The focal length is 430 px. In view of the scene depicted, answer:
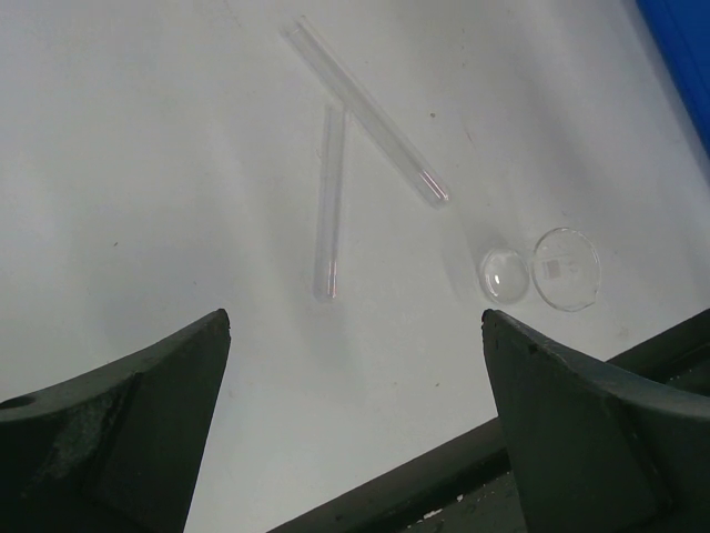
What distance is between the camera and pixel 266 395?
0.980 feet

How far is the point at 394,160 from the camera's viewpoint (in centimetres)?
34.1

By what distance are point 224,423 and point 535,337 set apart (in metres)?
0.238

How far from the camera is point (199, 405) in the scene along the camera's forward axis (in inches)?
4.83

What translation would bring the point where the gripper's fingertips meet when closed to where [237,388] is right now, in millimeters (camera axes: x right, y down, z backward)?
(-80, 63, -145)

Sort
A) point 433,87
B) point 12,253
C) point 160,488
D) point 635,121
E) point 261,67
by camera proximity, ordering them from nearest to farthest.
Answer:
point 160,488 → point 12,253 → point 261,67 → point 433,87 → point 635,121

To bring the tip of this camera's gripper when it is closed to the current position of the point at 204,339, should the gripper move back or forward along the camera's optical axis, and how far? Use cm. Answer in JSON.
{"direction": "back", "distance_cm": 2.2}

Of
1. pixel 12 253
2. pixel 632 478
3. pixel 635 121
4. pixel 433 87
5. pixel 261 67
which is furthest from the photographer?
pixel 635 121

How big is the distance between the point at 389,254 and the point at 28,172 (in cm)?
24.6

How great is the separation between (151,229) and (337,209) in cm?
12.9

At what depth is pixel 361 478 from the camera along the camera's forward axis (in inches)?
12.26

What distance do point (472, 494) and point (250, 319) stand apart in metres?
0.215

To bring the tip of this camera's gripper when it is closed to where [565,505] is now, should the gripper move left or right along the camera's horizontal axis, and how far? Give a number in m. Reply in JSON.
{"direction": "right", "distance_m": 0.044}

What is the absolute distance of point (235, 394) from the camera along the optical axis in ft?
0.962

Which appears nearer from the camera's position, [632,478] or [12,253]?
[632,478]

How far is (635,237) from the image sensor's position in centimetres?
39.9

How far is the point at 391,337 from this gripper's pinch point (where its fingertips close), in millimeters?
182

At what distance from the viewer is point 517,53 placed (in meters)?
0.383

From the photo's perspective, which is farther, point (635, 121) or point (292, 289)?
point (635, 121)

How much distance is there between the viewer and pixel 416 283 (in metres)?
0.336

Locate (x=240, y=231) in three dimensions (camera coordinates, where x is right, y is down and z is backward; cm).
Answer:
(-8.3, -2.7, -30.4)

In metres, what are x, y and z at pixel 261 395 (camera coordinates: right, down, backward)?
(-0.067, 0.086, -0.298)

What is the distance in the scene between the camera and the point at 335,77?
334 mm

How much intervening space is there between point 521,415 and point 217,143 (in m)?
0.272

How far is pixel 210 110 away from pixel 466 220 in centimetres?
21.2

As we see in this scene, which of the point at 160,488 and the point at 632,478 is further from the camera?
the point at 160,488

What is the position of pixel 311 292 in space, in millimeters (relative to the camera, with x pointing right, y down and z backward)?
(-34, 16, -314)
